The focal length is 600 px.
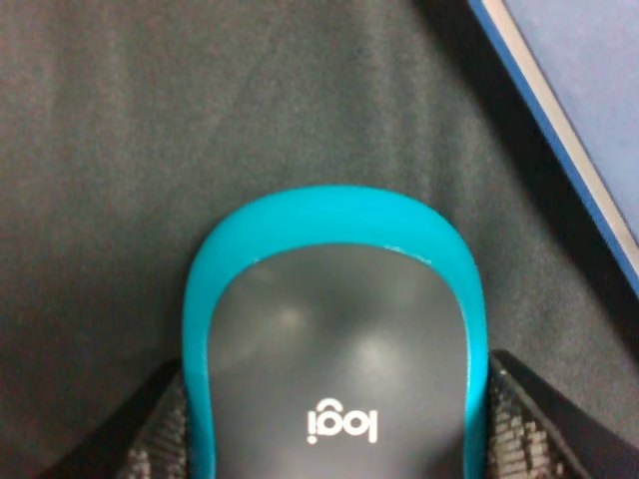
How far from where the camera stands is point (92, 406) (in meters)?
0.128

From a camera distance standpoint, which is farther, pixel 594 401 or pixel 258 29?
pixel 594 401

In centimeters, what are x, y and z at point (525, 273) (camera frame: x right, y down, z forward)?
(4.3, 0.6, 12.5)

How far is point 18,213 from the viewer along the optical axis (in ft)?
0.385

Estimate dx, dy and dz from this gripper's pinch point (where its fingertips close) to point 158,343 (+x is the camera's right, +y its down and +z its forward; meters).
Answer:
(-0.038, -0.010, 0.005)

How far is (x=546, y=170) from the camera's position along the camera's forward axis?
0.120 metres

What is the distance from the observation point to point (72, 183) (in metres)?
0.117

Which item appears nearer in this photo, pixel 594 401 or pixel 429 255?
pixel 429 255

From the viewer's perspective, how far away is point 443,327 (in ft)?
0.318

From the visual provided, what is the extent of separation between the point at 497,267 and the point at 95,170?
0.082 m

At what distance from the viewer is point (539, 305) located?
0.127 meters

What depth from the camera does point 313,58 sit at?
114 millimetres

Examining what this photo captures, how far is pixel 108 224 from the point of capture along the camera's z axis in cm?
11.9

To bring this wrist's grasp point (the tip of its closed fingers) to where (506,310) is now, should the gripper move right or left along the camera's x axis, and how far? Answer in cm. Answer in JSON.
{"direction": "right", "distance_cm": 3.5}

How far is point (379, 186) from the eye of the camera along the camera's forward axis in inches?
4.74

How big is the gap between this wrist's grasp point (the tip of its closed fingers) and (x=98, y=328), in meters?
0.051

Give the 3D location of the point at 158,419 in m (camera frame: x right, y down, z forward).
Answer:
(-0.026, 0.028, 0.098)

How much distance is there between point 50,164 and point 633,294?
0.121 meters

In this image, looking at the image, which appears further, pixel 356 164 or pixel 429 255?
pixel 356 164

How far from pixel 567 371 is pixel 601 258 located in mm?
26

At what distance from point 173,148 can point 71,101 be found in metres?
0.020

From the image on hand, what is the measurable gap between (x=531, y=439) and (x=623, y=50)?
2.59 inches

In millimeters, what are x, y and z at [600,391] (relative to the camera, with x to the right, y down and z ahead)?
(62, 32, 132)

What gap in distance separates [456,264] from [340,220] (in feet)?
0.070
